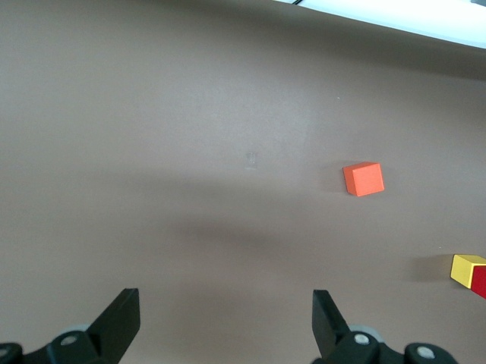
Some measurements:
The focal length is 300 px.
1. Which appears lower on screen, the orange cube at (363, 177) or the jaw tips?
the jaw tips
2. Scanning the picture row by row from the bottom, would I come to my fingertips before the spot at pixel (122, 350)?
no
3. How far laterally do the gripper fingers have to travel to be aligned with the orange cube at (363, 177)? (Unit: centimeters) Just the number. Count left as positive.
-21.5
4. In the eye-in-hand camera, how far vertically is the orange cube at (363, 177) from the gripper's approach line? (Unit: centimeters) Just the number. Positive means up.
4.5
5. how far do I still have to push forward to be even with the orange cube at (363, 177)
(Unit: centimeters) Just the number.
35.1
